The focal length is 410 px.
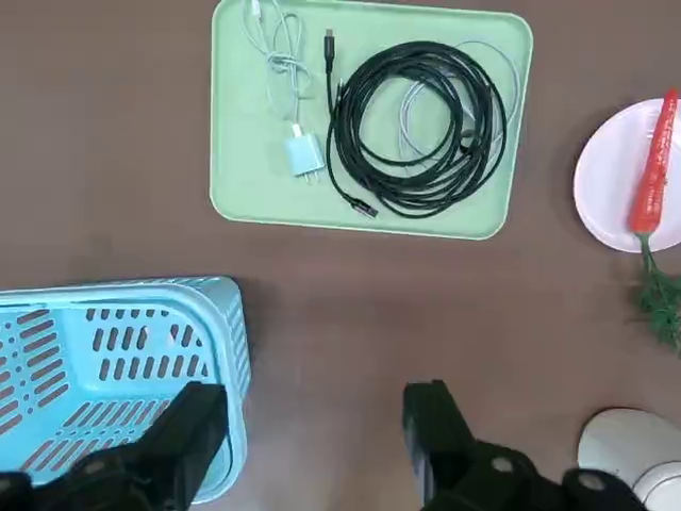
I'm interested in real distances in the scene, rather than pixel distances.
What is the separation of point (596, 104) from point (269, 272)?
457mm

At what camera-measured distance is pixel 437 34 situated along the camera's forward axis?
483 millimetres

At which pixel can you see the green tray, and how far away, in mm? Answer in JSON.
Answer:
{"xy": [246, 192], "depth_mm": 529}

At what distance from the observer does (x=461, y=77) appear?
47.8 cm

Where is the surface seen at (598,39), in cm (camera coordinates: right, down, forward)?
(29.9, -25.9, 47.9)

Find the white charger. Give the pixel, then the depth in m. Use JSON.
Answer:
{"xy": [303, 154], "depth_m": 0.515}

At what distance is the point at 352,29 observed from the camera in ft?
1.59

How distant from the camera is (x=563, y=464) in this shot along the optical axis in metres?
0.60

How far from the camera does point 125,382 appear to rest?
59.3 centimetres

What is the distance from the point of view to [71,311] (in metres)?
0.57

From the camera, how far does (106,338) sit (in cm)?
58.1

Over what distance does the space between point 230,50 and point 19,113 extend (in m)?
0.28

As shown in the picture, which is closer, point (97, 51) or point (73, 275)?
point (97, 51)

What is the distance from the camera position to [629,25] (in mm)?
475

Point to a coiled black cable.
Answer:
[420,128]

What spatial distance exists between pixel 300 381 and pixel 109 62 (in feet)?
1.58

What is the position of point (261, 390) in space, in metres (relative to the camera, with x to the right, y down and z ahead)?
(-0.118, 0.186, 0.588)

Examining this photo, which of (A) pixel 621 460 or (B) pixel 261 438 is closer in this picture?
(A) pixel 621 460

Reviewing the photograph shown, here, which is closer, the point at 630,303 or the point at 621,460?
the point at 621,460

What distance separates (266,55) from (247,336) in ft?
1.19
